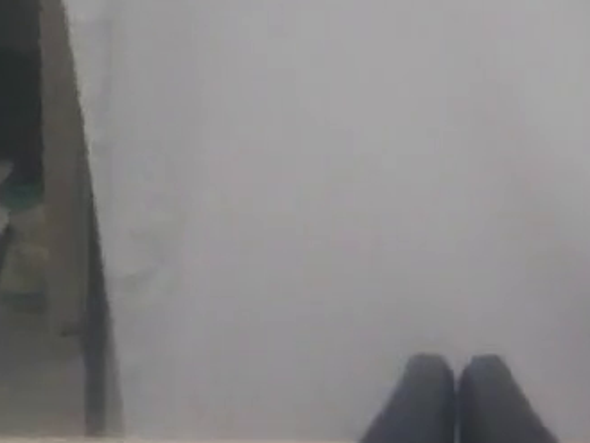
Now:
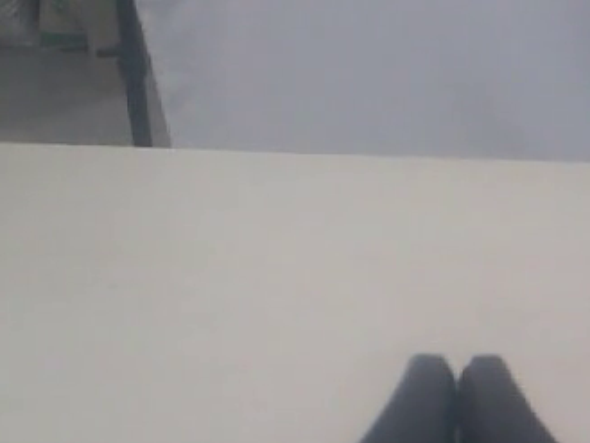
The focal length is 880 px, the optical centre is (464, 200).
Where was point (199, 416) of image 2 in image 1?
out of view
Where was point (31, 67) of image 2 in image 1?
out of view
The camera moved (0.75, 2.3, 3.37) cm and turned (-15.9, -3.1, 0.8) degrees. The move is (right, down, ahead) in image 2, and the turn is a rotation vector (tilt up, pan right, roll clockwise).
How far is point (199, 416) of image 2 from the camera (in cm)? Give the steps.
In image 1: out of view, so can't triangulate
Estimated depth: about 41.8 cm
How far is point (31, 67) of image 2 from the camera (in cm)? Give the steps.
In image 1: out of view, so can't triangulate
Estimated depth: about 108.2 cm
